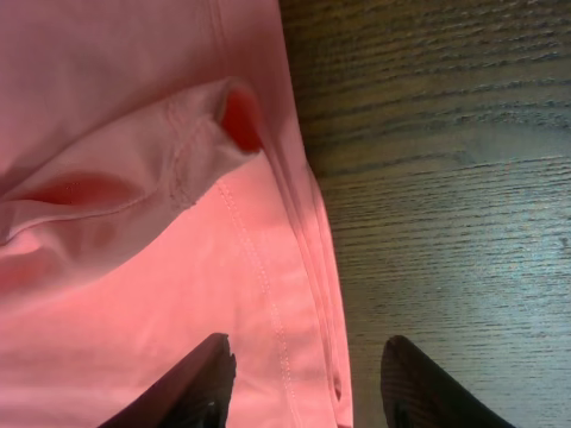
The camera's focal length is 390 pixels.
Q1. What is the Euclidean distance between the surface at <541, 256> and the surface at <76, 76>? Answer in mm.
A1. 164 mm

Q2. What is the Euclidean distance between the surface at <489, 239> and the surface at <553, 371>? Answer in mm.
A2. 69 mm

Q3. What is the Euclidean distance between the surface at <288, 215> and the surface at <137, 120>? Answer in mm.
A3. 58 mm

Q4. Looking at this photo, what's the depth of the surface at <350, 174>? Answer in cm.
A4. 12.4 cm

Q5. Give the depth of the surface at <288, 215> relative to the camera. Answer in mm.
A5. 134 mm

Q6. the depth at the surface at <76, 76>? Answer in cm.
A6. 12.6 cm

